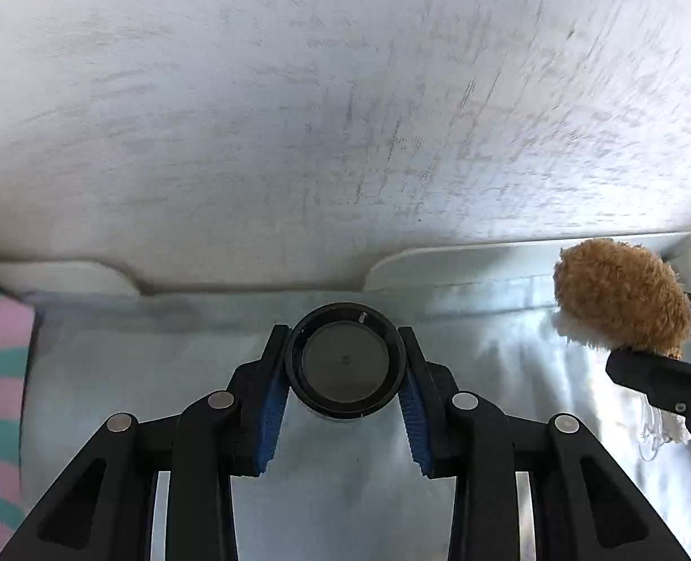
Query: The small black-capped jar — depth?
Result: 10.9 cm
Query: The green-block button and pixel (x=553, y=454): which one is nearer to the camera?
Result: can't see any green-block button
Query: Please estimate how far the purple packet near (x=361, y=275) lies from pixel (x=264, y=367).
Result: not in the image
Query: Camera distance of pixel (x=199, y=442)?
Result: 6.7 cm
